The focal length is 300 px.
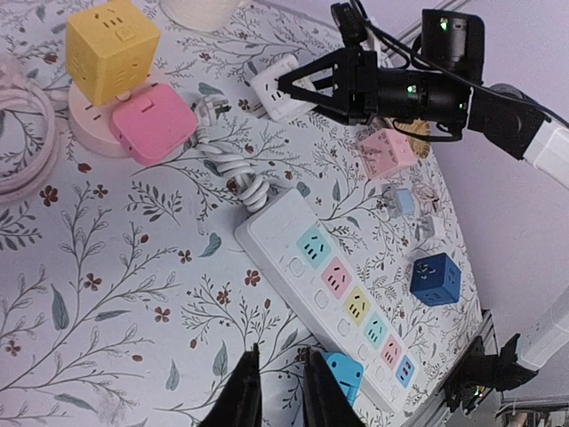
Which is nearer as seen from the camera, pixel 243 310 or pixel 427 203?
pixel 243 310

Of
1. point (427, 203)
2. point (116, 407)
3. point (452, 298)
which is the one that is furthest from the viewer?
point (427, 203)

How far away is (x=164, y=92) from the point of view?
234 mm

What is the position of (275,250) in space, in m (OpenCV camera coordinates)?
(-0.006, 0.037, 0.271)

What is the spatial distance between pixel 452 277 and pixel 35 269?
1.637ft

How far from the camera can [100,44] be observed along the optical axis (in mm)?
167

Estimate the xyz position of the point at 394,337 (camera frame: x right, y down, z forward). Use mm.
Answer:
(136, 155, 328)

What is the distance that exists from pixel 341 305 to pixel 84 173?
0.898 ft

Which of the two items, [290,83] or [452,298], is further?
[452,298]

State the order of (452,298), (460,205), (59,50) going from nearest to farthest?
(59,50) → (452,298) → (460,205)

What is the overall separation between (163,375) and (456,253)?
22.84 inches

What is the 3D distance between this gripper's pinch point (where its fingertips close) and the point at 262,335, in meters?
0.189

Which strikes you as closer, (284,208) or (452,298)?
(284,208)

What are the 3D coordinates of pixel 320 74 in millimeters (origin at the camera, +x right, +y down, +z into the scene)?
(60, -208, 434)

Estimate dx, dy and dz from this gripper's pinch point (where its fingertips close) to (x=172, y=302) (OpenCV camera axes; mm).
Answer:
(-91, 25, 139)

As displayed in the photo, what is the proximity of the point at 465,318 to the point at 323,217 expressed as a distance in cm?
41.8

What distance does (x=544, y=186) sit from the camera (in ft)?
1.593

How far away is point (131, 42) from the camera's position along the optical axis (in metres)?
0.182

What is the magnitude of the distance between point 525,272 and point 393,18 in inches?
26.77

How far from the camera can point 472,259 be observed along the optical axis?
639mm

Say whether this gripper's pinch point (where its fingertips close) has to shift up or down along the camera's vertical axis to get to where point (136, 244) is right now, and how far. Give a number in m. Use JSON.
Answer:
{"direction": "up", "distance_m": 0.023}

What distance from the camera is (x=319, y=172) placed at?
0.383m

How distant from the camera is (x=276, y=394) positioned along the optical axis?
0.070 m

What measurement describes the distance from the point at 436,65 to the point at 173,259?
0.305 m

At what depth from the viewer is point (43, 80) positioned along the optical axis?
21.1cm

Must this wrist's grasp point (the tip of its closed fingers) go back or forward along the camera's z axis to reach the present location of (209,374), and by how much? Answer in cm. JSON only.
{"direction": "forward", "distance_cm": 13.5}

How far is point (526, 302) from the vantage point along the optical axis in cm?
53.9
